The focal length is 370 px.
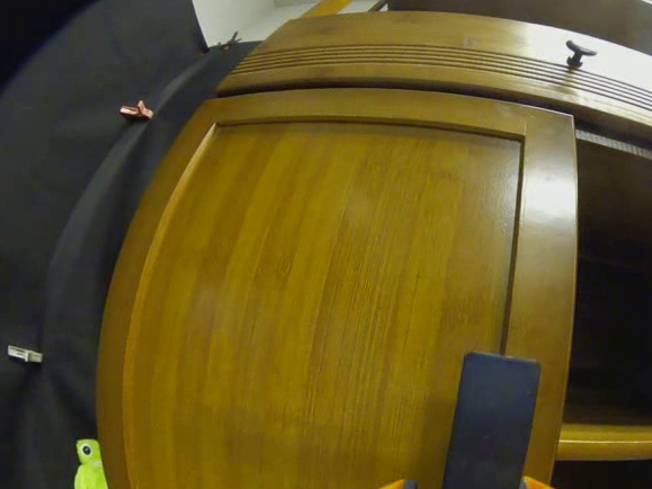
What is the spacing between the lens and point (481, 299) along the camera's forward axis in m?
0.156

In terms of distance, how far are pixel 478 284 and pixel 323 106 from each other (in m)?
0.164

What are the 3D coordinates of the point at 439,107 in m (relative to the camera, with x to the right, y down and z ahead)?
(0.061, -0.099, 0.204)

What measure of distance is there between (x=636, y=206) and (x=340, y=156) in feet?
0.863

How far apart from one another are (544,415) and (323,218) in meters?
0.160

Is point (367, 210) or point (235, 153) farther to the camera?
point (235, 153)

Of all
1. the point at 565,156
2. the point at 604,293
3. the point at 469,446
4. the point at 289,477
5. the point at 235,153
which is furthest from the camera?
the point at 604,293

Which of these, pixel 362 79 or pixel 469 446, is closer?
pixel 469 446

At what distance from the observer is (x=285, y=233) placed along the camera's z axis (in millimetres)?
200

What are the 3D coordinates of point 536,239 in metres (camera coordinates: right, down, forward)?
(0.102, -0.006, 0.156)

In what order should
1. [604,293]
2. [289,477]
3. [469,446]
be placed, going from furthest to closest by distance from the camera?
[604,293] → [289,477] → [469,446]

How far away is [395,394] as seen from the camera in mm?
151

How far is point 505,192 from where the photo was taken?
17.3 cm

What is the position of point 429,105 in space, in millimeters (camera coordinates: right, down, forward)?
(56, -101, 207)

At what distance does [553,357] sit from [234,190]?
0.209 meters

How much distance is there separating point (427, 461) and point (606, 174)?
0.261 metres

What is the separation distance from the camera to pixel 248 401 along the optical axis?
0.170 m

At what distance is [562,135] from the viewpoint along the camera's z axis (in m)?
0.177

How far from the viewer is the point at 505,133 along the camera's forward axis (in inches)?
7.35

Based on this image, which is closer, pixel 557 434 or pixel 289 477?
pixel 557 434

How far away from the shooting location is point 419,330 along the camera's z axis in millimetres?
159

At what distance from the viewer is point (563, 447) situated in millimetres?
117

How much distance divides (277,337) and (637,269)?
0.530m
